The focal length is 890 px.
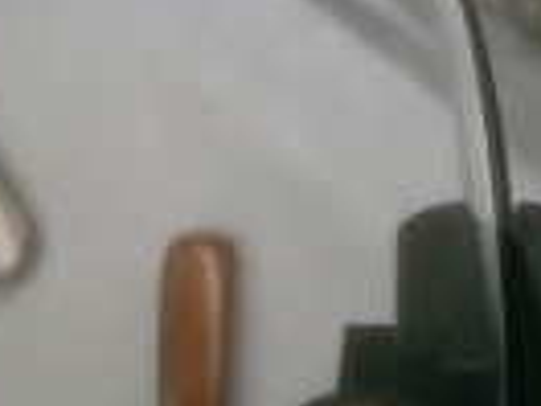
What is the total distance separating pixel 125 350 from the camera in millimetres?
206

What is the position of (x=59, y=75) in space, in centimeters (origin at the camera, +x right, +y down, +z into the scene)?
(-4.9, -3.0, 22.5)

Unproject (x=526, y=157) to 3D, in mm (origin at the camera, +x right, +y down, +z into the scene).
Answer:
(58, -10, 195)

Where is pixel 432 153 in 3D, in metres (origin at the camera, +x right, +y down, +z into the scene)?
(0.037, -0.011, 0.200)

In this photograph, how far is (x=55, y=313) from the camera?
0.21 metres

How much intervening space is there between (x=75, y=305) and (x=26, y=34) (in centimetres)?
6.8

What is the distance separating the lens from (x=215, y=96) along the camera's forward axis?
0.705 ft

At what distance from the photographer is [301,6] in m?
0.21

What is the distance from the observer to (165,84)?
0.22 meters

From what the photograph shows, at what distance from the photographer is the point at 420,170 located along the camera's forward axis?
7.87 inches

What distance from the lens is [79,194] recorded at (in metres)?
0.22

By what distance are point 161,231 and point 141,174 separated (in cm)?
1.5

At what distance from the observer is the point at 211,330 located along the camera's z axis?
0.654 ft

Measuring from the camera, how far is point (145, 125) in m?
0.22
